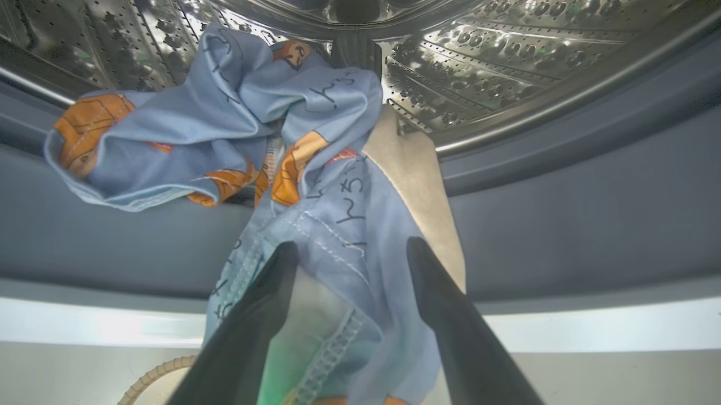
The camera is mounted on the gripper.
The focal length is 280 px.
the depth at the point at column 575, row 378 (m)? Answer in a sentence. As far as I can tell, the point at column 575, row 378 is 0.407 m from the camera.
